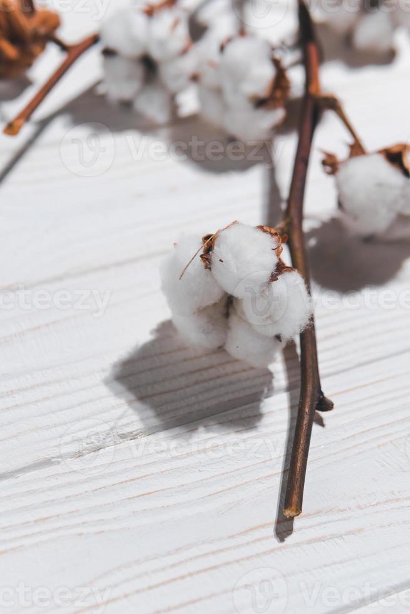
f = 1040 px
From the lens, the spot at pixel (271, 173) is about 52.9 centimeters away.
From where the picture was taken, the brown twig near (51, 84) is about 51.0 centimeters away.
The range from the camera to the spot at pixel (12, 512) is 41.3 centimeters.
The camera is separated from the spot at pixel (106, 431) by 43.7 centimeters.
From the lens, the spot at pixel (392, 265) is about 49.7 centimeters away.
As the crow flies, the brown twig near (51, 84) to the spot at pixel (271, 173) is 11.9 centimeters.
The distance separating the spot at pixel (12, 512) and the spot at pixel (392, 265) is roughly 21.2 centimeters.
